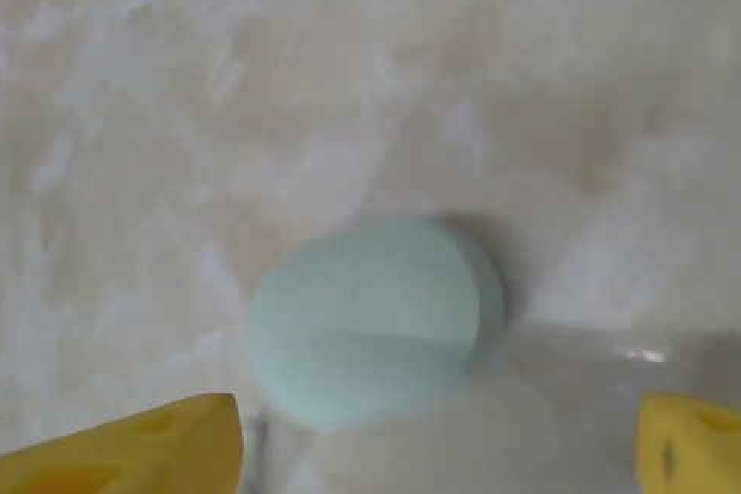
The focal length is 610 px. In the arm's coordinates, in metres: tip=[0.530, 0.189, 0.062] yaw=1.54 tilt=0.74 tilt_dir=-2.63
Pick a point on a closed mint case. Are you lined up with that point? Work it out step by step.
Closed mint case: at (373, 321)
Going straight down, the gripper lands at: (529, 384)
Error right in the image ~ -0.025 m
Error up in the image ~ 0.014 m
Image right, in the arm's axes = (cos(yaw), sin(yaw)) = (cos(1.54), sin(1.54)) = (0.031, 1.000)
Image up, in the arm's axes = (-sin(yaw), cos(yaw)) = (-1.000, 0.031)
Move = error right * image right + error up * image up = -0.025 * (0.031, 1.000) + 0.014 * (-1.000, 0.031) = (-0.015, -0.025) m
Target = tip + move = (0.530, 0.189) + (-0.015, -0.025) = (0.515, 0.164) m
Distance to move = sqrt((-0.015)**2 + (-0.025)**2) = 0.029 m
Lined up (within 0.02 m)? 0.029 >= 0.02, so no
